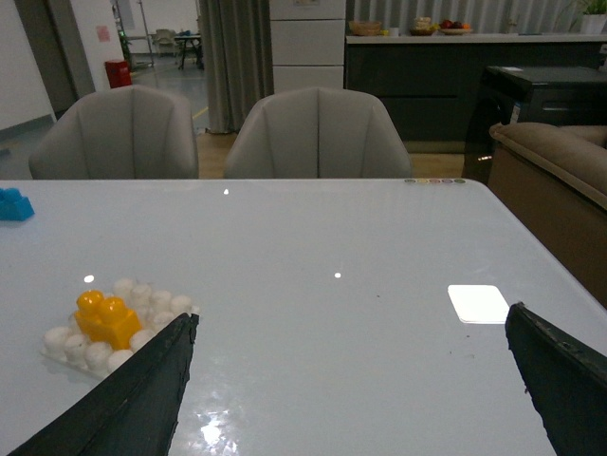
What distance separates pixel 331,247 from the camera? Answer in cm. 63.7 cm.
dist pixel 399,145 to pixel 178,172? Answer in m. 0.571 m.
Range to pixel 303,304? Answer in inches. 20.1 in.
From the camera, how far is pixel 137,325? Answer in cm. 42.5 cm.
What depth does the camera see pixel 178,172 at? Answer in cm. 97.3 cm.
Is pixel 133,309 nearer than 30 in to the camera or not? Yes.
